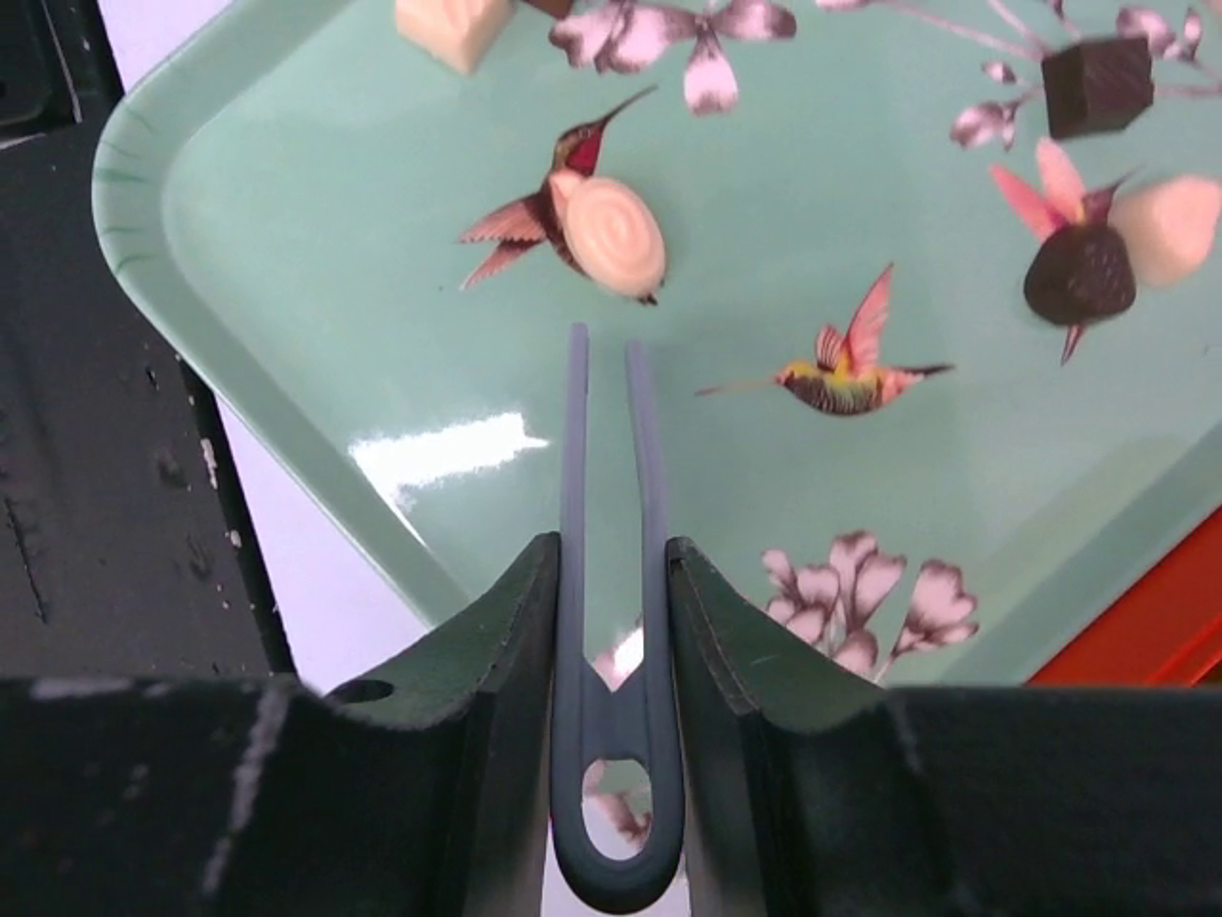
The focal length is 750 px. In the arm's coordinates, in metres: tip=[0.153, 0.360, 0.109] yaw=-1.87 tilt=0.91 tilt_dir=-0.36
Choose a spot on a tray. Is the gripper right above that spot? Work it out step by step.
Tray: at (291, 180)
Going straight down, the gripper lands at: (598, 520)
Offset right in the image ≈ -0.093 m
Offset up in the image ≈ 0.104 m
Image right, in the arm's axes = (cos(yaw), sin(yaw)) = (cos(-1.87), sin(-1.87)) = (-0.295, -0.956)
Image up, in the arm's axes = (-sin(yaw), cos(yaw)) = (0.956, -0.295)
Move = offset right × image right + offset up × image up = -0.093 × (-0.295, -0.956) + 0.104 × (0.956, -0.295) = (0.127, 0.058) m
Goal = tip + move = (0.153, 0.360) + (0.127, 0.058) = (0.280, 0.418) m
Length of the move = √(0.127² + 0.058²) = 0.140 m
Lined up (within 0.02 m)? 0.140 ≥ 0.02, so no
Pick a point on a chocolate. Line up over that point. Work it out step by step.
Chocolate: at (1096, 81)
Going straight down, the gripper lands at: (598, 520)
Offset right in the image ≈ 0.152 m
Offset up in the image ≈ 0.133 m
Image right, in the arm's axes = (cos(yaw), sin(yaw)) = (cos(-1.87), sin(-1.87)) = (-0.295, -0.956)
Image up, in the arm's axes = (-sin(yaw), cos(yaw)) = (0.956, -0.295)
Move = offset right × image right + offset up × image up = 0.152 × (-0.295, -0.956) + 0.133 × (0.956, -0.295) = (0.082, -0.185) m
Goal = tip + move = (0.153, 0.360) + (0.082, -0.185) = (0.235, 0.175) m
Length of the move = √(0.082² + (-0.185)²) = 0.202 m
Lined up already (within 0.02 m)? 0.202 ≥ 0.02, so no
